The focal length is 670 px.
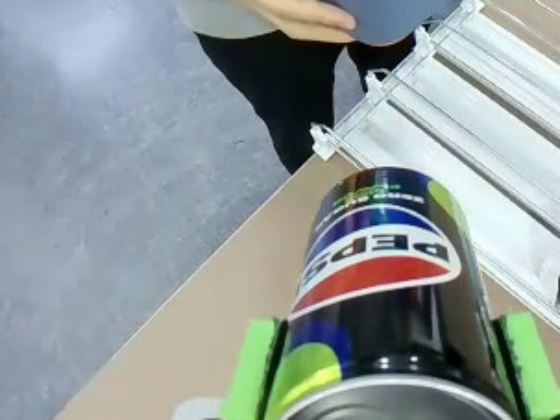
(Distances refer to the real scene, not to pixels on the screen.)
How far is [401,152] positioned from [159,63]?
56.20 inches

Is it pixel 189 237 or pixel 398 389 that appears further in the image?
pixel 189 237

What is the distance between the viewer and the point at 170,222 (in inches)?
68.10

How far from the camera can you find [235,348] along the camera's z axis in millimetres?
621

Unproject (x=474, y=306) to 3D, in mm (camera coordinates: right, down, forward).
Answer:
(38, 20, 128)

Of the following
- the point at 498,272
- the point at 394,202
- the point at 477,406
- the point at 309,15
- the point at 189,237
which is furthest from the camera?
the point at 189,237

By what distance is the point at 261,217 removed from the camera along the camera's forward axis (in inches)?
25.96

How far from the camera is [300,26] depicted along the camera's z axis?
1.478 feet

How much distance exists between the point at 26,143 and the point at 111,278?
0.563 metres

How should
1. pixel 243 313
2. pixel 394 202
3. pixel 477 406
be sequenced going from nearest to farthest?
pixel 477 406
pixel 394 202
pixel 243 313

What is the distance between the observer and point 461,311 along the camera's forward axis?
12.2cm

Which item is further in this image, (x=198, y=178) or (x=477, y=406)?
(x=198, y=178)

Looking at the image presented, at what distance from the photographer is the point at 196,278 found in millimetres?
657

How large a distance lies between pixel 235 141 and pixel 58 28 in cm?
83.4

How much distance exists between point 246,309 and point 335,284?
50.7 cm

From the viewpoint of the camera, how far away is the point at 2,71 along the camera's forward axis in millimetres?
2112

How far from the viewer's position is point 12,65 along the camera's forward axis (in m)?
2.113

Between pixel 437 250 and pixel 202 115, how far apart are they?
1721 mm

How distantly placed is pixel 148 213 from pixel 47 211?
13.28 inches

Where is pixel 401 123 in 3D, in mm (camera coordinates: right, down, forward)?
(120, -86, 647)

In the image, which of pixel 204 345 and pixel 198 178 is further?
pixel 198 178

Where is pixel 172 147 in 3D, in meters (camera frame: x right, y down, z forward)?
(-0.297, -0.168, 1.811)

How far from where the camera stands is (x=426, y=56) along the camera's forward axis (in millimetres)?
664
